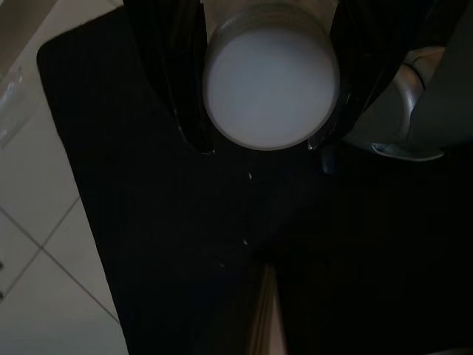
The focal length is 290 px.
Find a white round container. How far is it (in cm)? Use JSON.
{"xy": [270, 85], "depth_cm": 7.5}
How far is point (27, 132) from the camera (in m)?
0.68
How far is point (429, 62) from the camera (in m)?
0.26
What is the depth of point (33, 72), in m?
0.67
